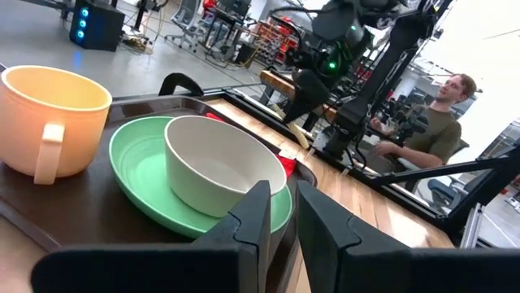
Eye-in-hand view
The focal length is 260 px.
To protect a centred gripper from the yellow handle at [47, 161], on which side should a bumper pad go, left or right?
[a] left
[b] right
[a]
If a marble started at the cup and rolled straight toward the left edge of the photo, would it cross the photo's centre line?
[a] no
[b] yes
[a]
